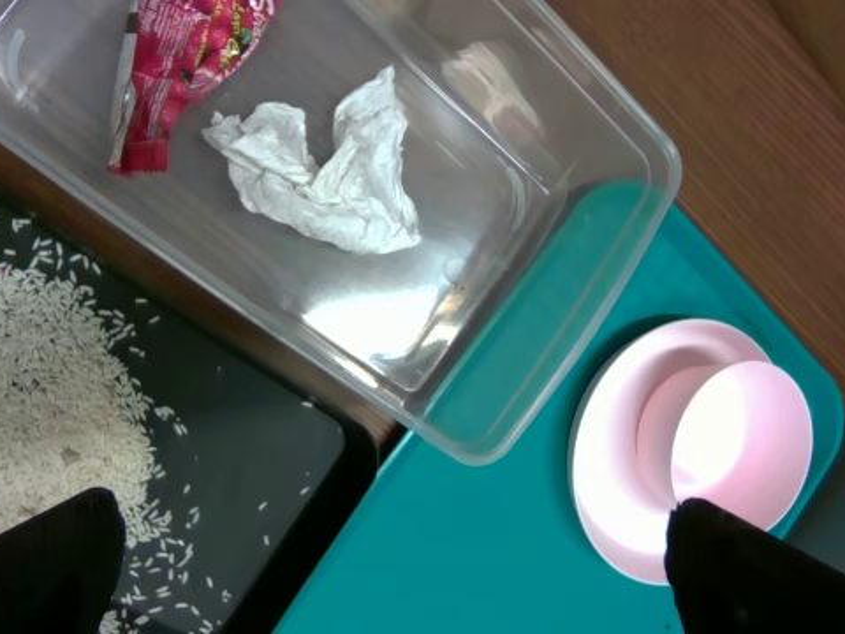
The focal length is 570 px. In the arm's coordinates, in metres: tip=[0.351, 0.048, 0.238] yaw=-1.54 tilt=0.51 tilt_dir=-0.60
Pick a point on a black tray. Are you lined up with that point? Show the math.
Black tray: at (273, 451)
Going straight down, the gripper lands at: (263, 355)
Gap right in the image ≈ 0.005 m
Gap up in the image ≈ -0.055 m
Image right, in the arm's axes = (cos(yaw), sin(yaw)) = (cos(-1.54), sin(-1.54)) = (0.031, -1.000)
Image up, in the arm's axes = (-sin(yaw), cos(yaw)) = (1.000, 0.031)
Move = gap right * image right + gap up * image up = 0.005 * (0.031, -1.000) + (-0.055) * (1.000, 0.031) = (-0.055, -0.007) m
Target = tip + move = (0.351, 0.048) + (-0.055, -0.007) = (0.296, 0.041) m
Distance to move = sqrt((-0.055)^2 + (-0.007)^2) = 0.055 m
Lined up (within 0.02 m)? 0.055 >= 0.02, so no
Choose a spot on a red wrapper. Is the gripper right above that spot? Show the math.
Red wrapper: at (194, 37)
Going straight down, the gripper lands at: (263, 355)
Gap right in the image ≈ -0.036 m
Gap up in the image ≈ 0.160 m
Image right, in the arm's axes = (cos(yaw), sin(yaw)) = (cos(-1.54), sin(-1.54)) = (0.031, -1.000)
Image up, in the arm's axes = (-sin(yaw), cos(yaw)) = (1.000, 0.031)
Move = gap right * image right + gap up * image up = -0.036 * (0.031, -1.000) + 0.160 * (1.000, 0.031) = (0.159, 0.041) m
Target = tip + move = (0.351, 0.048) + (0.159, 0.041) = (0.510, 0.089) m
Distance to move = sqrt(0.159^2 + 0.041^2) = 0.164 m
Lined up (within 0.02 m)? 0.164 >= 0.02, so no
